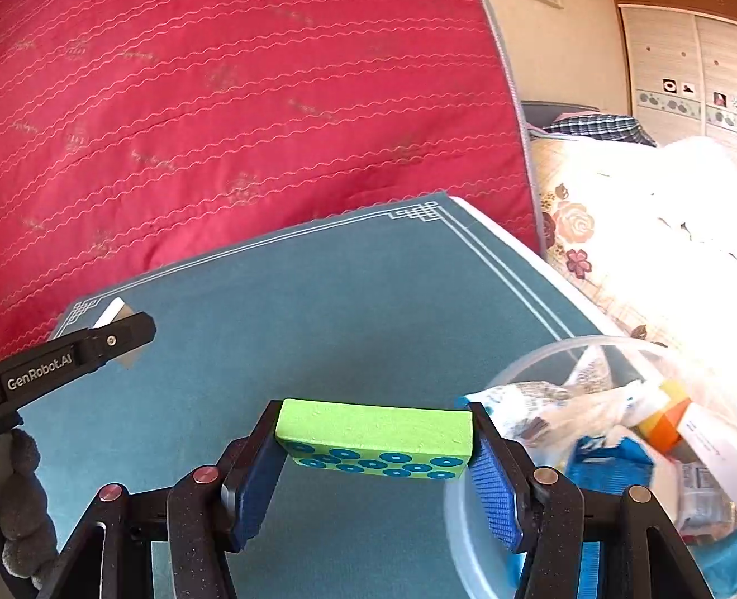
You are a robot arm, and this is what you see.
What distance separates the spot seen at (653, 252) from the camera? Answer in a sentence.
I'd say 66.0 cm.
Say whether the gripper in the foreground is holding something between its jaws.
Yes, it is.
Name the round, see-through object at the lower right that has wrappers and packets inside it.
A clear plastic container
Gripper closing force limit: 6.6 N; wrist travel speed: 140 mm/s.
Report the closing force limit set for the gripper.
6.6 N
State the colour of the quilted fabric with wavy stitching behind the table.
The quilted fabric is red.
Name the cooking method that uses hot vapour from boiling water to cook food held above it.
Steaming
